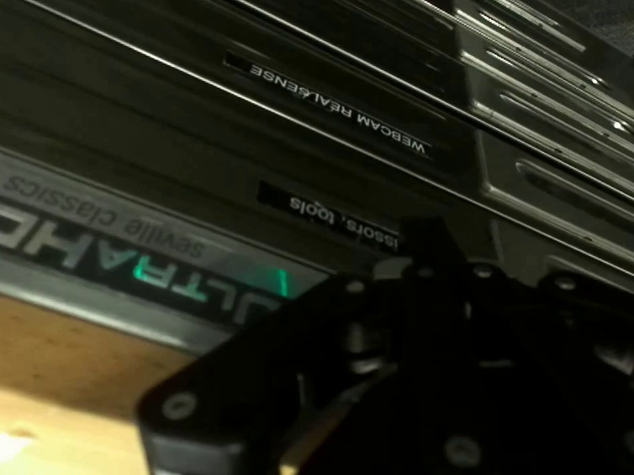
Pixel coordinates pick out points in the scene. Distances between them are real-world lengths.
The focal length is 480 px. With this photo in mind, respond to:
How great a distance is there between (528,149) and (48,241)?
0.806 feet

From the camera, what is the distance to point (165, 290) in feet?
0.419

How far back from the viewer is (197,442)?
0.083 metres

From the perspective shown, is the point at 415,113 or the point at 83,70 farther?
the point at 415,113

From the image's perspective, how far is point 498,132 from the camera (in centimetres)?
26.9

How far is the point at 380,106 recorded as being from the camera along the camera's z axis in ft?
0.767

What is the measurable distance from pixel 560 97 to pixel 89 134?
32.5cm

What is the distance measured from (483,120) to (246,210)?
0.170 meters

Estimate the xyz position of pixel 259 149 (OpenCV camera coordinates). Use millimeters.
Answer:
(-21, -33, 179)

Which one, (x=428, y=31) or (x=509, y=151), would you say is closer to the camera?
(x=509, y=151)

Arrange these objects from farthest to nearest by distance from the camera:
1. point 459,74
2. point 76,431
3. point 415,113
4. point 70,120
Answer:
point 459,74 > point 415,113 > point 70,120 > point 76,431

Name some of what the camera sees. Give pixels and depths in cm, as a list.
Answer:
- label [331, 216]: 17.3 cm
- badge [101, 256]: 12.7 cm
- drawer [127, 125]: 16.2 cm

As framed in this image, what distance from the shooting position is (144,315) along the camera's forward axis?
0.406 feet

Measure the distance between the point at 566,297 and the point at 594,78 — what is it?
38.7 centimetres

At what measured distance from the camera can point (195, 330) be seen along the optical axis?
0.127 meters

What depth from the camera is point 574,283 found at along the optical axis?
123 millimetres

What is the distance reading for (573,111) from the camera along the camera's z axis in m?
0.338

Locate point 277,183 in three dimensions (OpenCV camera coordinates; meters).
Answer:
(-0.014, -0.019, 0.171)
